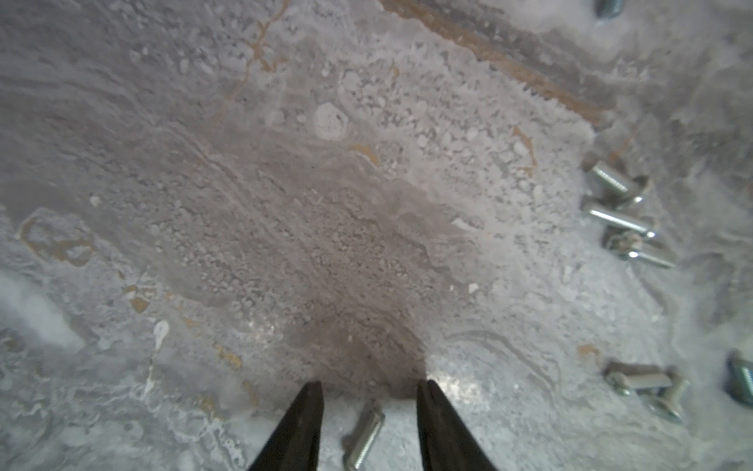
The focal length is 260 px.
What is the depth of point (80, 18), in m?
0.073
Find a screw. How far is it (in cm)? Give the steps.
Pixel: (623, 383)
Edge pixels: (607, 382), (670, 385)
Apparent span = √((670 - 607)² + (385 - 382)²) = 63 px
True span ≈ 2.3 cm
Distance = focal length · true span / apparent span = 260 · 2.3 / 63 = 9.5 cm
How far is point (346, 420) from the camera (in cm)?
9.8
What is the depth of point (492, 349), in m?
0.096
